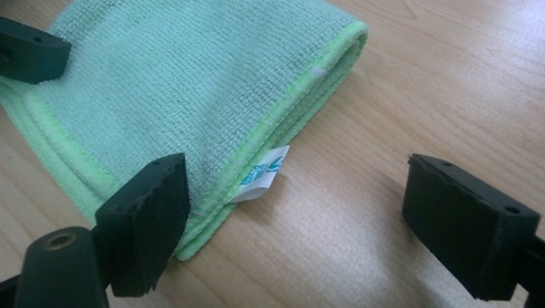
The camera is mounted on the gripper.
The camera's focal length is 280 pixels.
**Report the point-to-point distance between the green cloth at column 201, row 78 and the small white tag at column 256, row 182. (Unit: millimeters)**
roughly 44 millimeters

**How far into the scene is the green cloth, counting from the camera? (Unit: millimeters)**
roughly 100 millimeters

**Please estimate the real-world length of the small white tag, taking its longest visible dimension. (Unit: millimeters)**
roughly 22 millimeters

